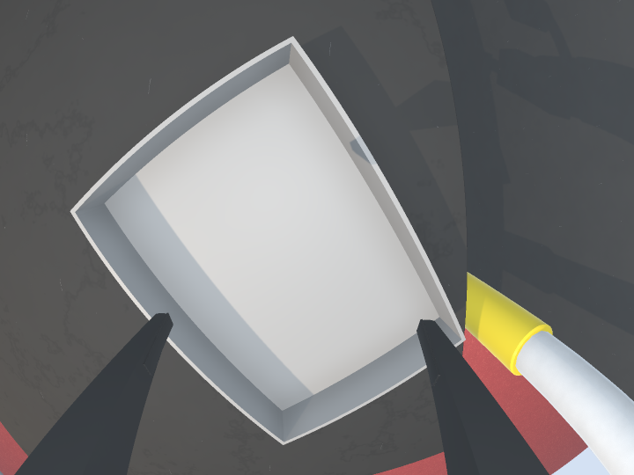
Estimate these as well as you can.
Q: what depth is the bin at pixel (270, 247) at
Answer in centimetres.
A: 27.7 centimetres.
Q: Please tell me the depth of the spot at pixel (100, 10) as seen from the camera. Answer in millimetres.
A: 195 millimetres.
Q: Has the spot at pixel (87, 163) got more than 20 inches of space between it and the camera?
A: No.
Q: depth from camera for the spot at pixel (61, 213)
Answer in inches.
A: 9.5 inches.
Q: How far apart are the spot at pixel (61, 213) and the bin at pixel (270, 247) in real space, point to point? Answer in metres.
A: 0.235 metres.
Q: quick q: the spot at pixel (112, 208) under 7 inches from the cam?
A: No.
